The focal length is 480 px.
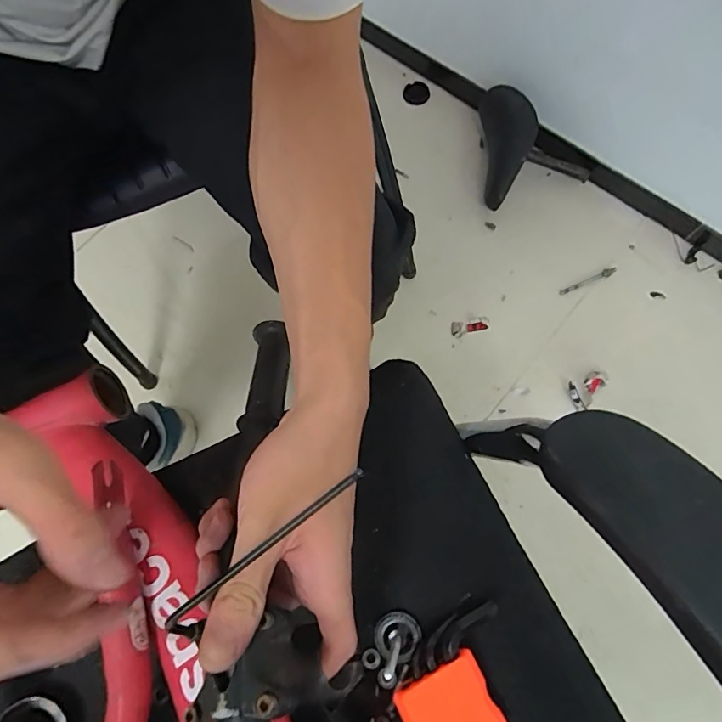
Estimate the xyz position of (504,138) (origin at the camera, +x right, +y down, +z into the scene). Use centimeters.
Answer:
(26.9, -41.5, 90.0)

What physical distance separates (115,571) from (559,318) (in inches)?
33.25

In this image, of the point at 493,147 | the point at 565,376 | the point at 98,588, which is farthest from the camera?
the point at 493,147

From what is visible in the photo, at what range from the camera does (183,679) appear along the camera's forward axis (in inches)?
11.06

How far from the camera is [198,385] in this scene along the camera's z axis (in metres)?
0.86

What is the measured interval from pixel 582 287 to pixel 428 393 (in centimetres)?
63.3

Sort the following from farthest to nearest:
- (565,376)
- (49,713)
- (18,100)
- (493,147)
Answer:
(493,147) → (565,376) → (18,100) → (49,713)

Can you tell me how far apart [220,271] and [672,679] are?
99.5 centimetres

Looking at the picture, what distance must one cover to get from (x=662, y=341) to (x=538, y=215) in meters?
0.32

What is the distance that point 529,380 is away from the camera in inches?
32.90

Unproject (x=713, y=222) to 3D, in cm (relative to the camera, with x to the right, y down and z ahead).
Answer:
(62.0, -24.3, 84.9)

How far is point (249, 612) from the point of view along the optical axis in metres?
0.21

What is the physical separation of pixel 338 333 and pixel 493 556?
0.655 feet

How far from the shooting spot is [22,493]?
0.18 metres

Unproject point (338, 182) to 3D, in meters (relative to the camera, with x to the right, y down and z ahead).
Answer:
(-0.013, -0.099, 0.268)

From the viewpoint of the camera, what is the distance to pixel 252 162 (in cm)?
30.6

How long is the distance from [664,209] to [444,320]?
1.458 ft

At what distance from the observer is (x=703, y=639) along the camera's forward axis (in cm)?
15.0

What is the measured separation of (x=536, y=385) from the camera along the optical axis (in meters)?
0.83

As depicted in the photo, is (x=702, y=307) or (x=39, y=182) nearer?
(x=39, y=182)

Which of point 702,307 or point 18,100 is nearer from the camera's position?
point 18,100

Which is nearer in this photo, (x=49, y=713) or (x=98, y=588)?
(x=98, y=588)

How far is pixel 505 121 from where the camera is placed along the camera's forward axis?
89.3 cm
